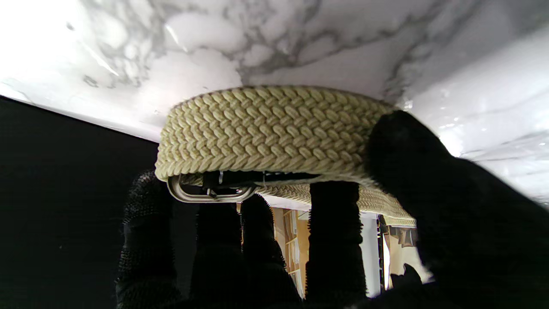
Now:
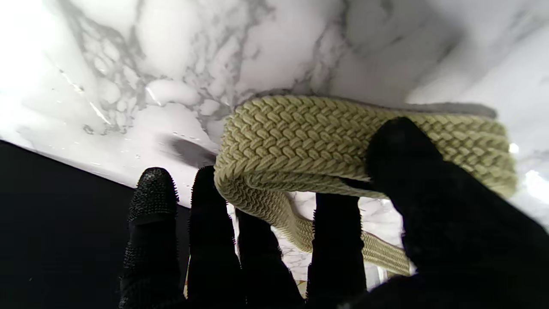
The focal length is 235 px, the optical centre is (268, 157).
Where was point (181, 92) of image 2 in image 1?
[218, 33]
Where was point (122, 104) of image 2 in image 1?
[132, 49]
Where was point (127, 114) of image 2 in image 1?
[140, 63]
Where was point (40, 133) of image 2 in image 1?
[30, 84]
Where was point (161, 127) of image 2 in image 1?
[187, 80]
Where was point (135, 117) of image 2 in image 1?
[151, 67]
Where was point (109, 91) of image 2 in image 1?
[110, 30]
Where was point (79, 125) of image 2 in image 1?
[78, 76]
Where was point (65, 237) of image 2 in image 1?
[88, 200]
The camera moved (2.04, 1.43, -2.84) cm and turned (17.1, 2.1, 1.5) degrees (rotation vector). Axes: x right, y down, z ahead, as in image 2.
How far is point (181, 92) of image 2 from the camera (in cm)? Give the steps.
Same point in image 1: (218, 33)
Lens distortion: small
With the camera's turn undone = (218, 33) rotated by (-17.1, -2.1, -1.5) degrees = (212, 113)
Disparity in x = 212 - 181 = 31 px
Pixels from centre = 212 - 268 = -56 px
Depth = (focal length * move right - pixels from centre * move ahead) / disparity = (235 * 2.04 - (-56) * (-2.84)) / 31 = (479.4 - 159.04) / 31 = 320.36 / 31 = 10.3 cm
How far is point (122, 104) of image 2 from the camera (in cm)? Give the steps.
Same point in image 1: (132, 49)
Lens distortion: small
With the camera's turn undone = (132, 49) rotated by (-17.1, -2.1, -1.5) degrees = (130, 128)
Disparity in y = 128 - 104 = 24 px
Pixels from centre = 128 - 157 = -29 px
Depth = (focal length * move down - pixels from centre * move ahead) / disparity = (235 * 1.43 - (-29) * (-2.84)) / 24 = (336.05 - 82.36) / 24 = 253.69 / 24 = 10.6 cm
